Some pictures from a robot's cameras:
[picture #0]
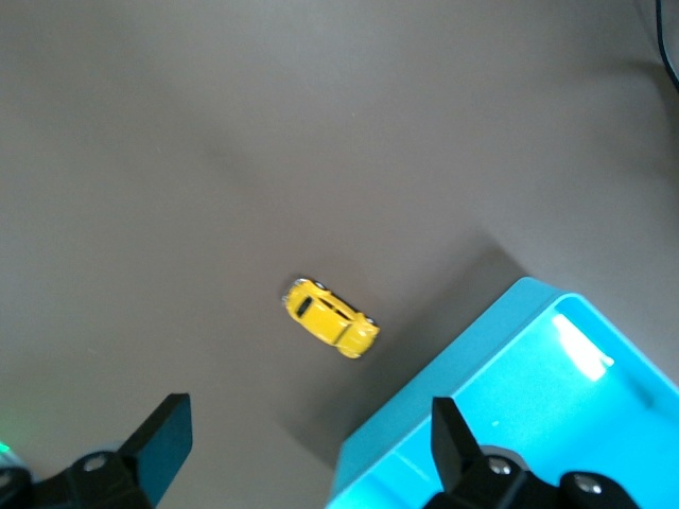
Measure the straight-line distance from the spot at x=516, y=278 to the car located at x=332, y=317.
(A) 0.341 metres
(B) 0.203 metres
(B)
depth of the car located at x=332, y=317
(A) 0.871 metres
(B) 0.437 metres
(B)
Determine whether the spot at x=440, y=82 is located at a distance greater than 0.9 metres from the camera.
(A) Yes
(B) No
(B)
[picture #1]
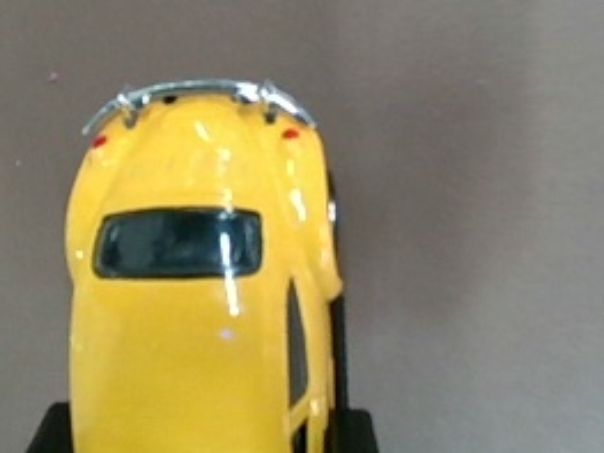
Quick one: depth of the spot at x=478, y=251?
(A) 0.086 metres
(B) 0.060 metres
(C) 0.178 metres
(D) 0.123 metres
(C)
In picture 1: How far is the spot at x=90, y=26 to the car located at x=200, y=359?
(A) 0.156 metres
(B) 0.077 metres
(B)
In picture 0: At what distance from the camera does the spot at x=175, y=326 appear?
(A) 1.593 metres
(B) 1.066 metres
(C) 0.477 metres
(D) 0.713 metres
(C)
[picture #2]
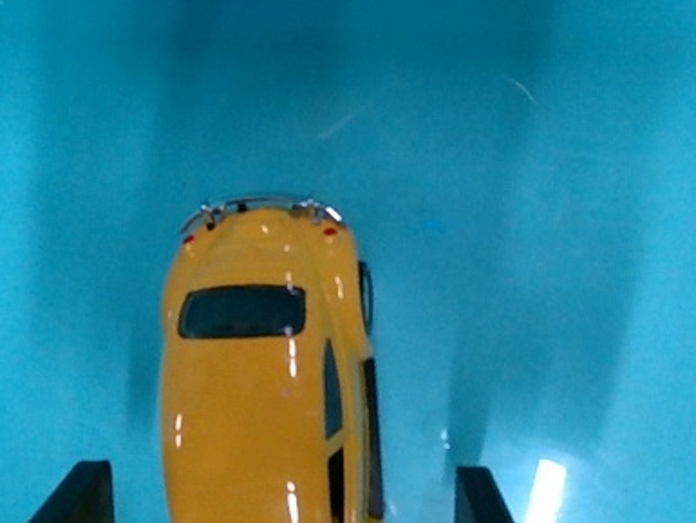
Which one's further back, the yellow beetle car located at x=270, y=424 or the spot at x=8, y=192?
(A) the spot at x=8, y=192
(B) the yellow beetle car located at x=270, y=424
(A)
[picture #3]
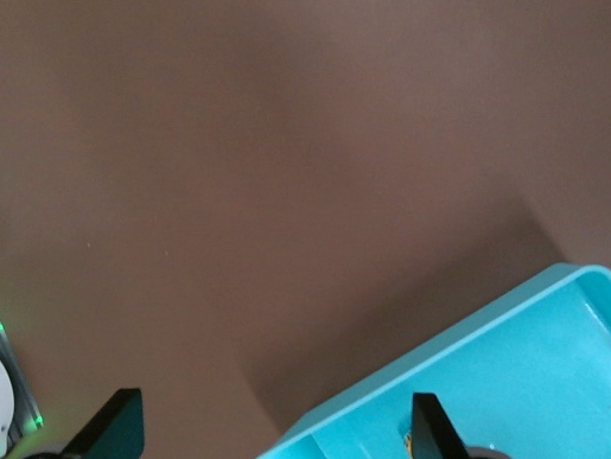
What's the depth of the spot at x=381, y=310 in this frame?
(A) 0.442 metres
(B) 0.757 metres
(A)
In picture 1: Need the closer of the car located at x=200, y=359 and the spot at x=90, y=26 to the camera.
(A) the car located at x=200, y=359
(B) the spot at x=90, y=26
(A)
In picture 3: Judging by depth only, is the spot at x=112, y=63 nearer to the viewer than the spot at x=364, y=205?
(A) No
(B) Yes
(A)
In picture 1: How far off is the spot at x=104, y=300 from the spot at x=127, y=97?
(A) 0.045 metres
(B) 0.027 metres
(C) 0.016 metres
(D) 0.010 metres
(A)
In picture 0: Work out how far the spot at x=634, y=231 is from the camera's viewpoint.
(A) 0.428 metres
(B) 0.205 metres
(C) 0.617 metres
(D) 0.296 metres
(A)
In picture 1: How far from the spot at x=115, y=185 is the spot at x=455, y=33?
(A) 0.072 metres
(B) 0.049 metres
(A)
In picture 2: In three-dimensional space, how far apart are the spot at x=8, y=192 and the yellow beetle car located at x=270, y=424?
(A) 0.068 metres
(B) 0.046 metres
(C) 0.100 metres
(C)
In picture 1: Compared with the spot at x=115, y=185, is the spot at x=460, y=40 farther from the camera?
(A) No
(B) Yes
(B)
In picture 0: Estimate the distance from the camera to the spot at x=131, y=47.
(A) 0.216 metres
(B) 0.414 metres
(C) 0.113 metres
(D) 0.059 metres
(B)
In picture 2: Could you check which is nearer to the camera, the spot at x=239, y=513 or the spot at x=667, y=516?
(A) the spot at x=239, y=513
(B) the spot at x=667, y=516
(A)
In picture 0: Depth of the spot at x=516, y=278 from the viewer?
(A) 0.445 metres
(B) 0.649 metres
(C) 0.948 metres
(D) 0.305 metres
(A)
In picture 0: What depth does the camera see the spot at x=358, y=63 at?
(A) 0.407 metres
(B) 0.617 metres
(A)
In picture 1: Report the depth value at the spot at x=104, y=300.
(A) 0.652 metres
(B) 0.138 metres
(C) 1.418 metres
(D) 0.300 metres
(B)
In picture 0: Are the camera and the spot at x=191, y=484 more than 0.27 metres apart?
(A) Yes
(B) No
(A)
